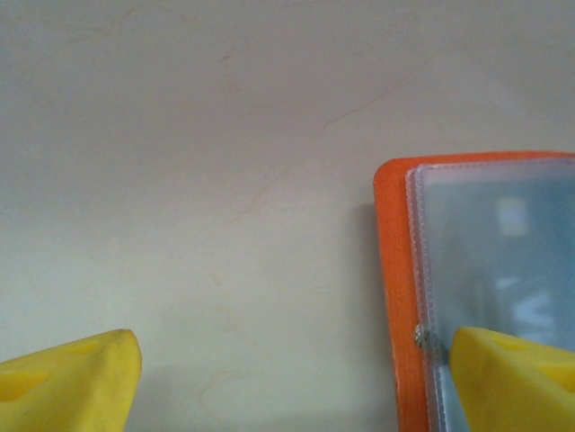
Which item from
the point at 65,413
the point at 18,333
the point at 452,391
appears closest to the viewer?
the point at 65,413

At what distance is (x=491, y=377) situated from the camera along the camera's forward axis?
0.075 meters

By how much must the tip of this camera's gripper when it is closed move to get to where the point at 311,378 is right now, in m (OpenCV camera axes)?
(0.006, 0.018, 0.022)

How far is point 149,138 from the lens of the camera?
0.416 feet

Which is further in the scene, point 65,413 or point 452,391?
point 452,391

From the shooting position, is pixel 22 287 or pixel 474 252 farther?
pixel 22 287

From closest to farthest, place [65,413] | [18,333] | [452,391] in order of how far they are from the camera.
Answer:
[65,413], [452,391], [18,333]

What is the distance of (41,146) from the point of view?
0.128 m

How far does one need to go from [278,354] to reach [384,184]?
0.064 m

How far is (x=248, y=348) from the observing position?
4.60 inches

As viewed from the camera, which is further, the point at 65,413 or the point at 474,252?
the point at 474,252

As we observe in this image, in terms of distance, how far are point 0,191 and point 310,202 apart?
11.2cm

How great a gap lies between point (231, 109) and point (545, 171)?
0.101 meters

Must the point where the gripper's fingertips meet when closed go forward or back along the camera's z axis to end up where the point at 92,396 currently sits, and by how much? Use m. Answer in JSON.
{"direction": "back", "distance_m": 0.019}

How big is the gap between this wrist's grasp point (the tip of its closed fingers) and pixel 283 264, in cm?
3.2

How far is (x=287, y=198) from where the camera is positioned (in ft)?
0.402

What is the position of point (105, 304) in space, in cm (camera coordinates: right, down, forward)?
(-6.3, 3.1, 12.0)

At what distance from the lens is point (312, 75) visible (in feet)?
0.419

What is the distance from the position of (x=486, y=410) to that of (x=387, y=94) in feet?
0.327

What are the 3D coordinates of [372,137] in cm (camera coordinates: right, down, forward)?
(3.0, -2.7, 12.4)

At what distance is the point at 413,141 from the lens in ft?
0.405

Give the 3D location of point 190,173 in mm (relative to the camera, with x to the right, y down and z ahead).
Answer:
(-34, -15, 125)

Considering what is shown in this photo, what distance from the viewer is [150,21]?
0.434ft

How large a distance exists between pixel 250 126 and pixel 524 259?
3.73 inches

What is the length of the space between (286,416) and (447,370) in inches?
2.10

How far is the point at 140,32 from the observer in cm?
13.2

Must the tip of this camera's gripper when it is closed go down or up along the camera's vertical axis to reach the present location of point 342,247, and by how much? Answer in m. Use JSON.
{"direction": "up", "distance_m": 0.024}
